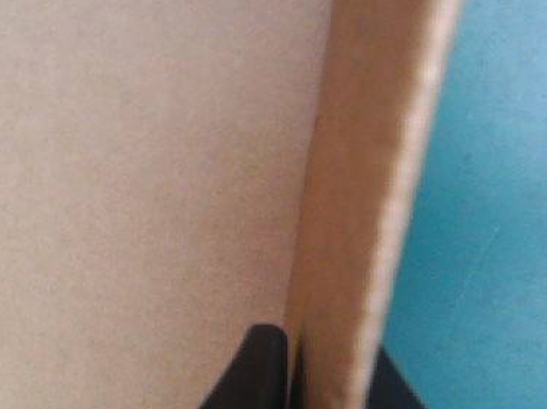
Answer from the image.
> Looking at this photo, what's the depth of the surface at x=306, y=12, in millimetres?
158 millimetres.
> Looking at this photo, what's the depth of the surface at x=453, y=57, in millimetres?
160 millimetres.
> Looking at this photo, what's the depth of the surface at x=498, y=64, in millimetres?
158 millimetres.
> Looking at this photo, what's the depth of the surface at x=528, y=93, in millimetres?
159 millimetres.
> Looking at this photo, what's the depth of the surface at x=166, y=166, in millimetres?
171 millimetres.
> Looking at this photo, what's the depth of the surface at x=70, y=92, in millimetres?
171 millimetres.
